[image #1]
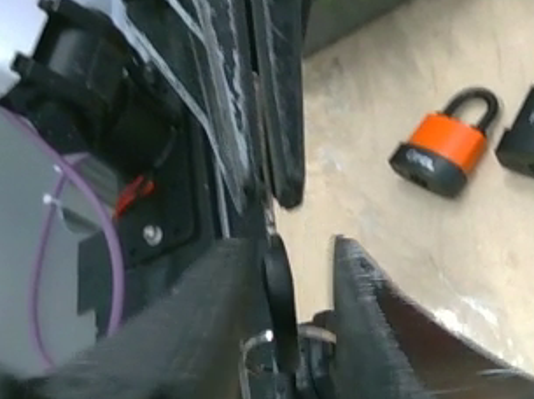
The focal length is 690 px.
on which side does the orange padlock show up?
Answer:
Right
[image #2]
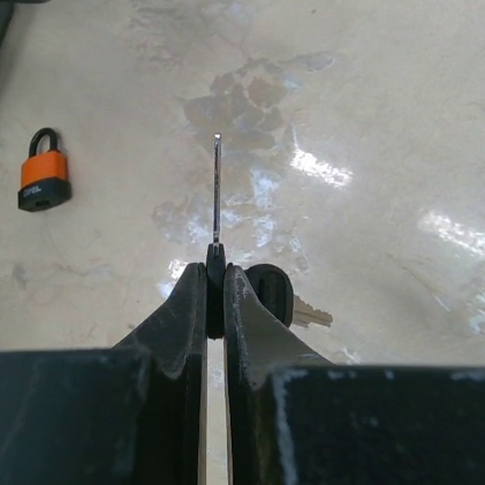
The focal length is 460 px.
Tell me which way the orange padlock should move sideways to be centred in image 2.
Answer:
Right
